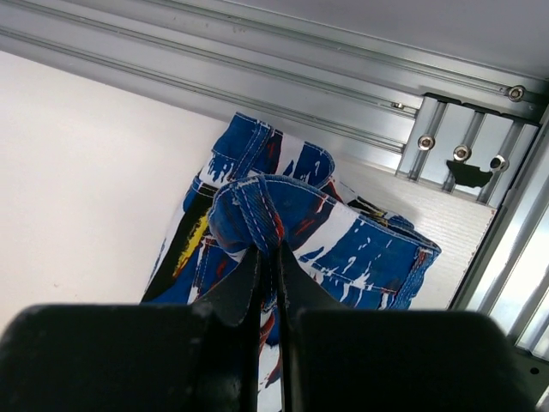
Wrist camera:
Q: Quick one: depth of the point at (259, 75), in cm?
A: 29.6 centimetres
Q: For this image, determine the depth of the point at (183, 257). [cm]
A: 32.5 centimetres
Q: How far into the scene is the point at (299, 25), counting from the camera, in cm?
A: 28.3 centimetres
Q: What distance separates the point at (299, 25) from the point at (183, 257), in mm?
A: 234 millimetres
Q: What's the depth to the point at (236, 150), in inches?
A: 11.3 inches
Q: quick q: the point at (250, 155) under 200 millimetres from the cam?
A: no
